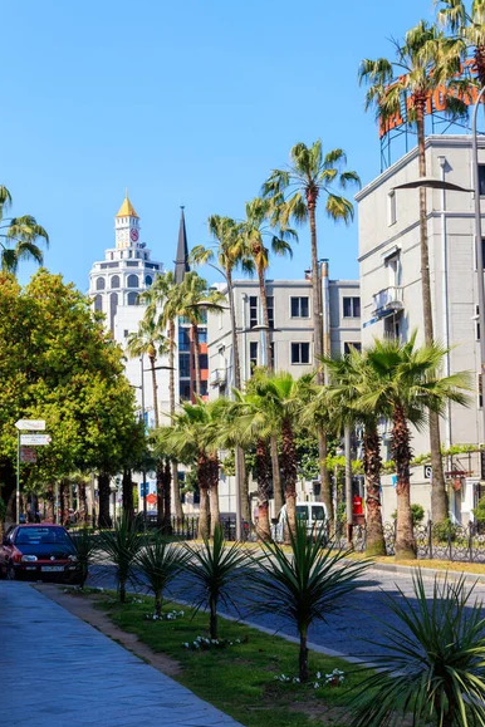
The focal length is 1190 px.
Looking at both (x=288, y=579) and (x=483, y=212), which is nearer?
(x=288, y=579)

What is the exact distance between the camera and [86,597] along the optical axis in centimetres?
2257

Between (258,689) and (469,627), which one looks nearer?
(469,627)

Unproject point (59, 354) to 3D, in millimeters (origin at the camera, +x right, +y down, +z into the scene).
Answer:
(-7523, -362, 49070)

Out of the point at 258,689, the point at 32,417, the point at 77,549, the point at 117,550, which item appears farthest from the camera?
the point at 32,417

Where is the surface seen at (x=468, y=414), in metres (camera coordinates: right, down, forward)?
(10.06, 2.30, 53.18)

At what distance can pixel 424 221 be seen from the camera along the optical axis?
38523 mm

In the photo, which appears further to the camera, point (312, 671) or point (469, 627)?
point (312, 671)

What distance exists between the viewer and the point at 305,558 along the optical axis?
412 inches

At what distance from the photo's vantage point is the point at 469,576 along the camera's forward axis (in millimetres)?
24732

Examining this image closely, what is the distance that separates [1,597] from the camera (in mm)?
21898

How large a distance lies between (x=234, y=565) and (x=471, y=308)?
136 ft

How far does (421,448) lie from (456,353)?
4.97m

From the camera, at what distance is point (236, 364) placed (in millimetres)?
56657

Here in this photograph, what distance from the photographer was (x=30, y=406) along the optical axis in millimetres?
48541

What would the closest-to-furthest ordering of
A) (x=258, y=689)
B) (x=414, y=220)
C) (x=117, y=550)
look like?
(x=258, y=689)
(x=117, y=550)
(x=414, y=220)

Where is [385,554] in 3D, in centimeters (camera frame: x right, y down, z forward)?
(396, 531, 3312)

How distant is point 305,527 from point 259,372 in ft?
120

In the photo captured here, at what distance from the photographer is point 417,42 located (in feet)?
124

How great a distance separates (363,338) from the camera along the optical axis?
63618mm

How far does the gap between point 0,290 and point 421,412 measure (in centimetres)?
2311

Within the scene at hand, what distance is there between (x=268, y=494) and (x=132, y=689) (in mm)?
33996

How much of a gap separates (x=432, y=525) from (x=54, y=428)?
57.5 ft
